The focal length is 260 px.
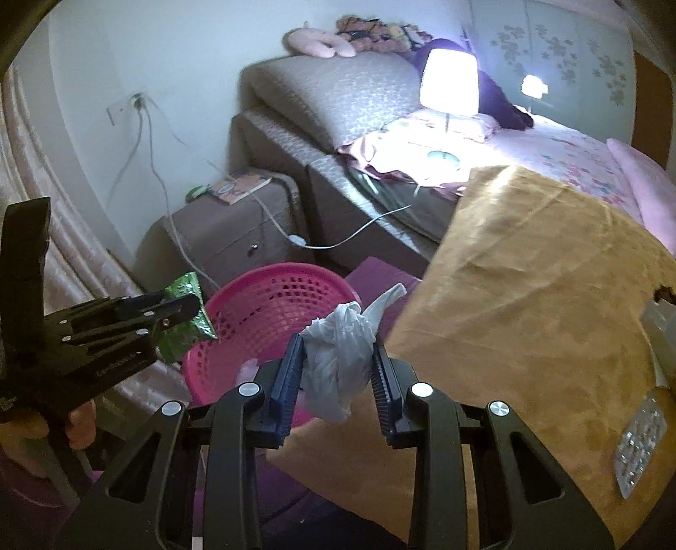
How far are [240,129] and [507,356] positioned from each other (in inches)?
45.91

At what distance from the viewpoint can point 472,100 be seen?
508 millimetres

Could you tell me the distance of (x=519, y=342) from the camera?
0.481 feet

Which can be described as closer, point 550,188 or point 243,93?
point 550,188

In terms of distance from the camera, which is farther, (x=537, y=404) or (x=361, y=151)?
(x=361, y=151)

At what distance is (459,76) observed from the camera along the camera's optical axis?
46.8 cm

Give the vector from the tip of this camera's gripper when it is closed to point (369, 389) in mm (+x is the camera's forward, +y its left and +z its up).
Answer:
(19, -19, -31)

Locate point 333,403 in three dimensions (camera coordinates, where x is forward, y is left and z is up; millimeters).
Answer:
(105, 2, -55)

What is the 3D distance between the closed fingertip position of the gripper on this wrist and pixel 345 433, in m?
0.06

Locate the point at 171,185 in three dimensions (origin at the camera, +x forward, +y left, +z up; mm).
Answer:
(838, 659, 371)

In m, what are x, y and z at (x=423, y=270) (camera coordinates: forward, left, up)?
(0.719, -0.250, 0.022)

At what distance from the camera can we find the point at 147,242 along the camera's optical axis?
853 millimetres

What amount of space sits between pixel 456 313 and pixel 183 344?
8.17 inches

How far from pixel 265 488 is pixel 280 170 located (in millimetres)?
961

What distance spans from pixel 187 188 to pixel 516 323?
1.12 meters

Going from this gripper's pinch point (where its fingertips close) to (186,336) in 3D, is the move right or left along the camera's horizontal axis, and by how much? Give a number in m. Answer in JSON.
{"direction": "left", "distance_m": 0.118}

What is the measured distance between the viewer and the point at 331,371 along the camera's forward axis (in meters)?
0.10

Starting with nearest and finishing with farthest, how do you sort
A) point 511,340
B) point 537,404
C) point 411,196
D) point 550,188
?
point 537,404
point 511,340
point 550,188
point 411,196

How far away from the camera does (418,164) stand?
71.1 cm

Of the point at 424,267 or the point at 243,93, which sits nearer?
the point at 424,267

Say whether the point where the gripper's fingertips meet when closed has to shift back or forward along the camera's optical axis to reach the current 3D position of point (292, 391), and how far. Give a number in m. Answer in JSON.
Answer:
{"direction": "back", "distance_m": 0.044}

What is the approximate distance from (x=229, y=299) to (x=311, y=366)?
0.814ft

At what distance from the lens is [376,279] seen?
534 mm

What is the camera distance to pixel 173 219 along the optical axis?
2.651 ft

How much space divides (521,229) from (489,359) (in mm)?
160

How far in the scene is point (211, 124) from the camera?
0.84 meters

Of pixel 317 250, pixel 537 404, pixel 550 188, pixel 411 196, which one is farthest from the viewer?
pixel 317 250
